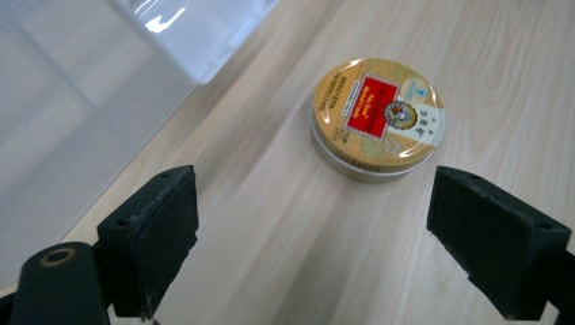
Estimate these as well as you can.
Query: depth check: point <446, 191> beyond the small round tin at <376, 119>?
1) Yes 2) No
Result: 2
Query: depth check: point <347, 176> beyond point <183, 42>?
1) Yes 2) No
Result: 1
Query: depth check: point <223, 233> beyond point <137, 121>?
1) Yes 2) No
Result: 2
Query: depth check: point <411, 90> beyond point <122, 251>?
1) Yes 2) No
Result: 1
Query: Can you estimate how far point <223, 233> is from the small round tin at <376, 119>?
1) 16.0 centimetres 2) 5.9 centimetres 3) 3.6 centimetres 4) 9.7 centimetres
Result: 4
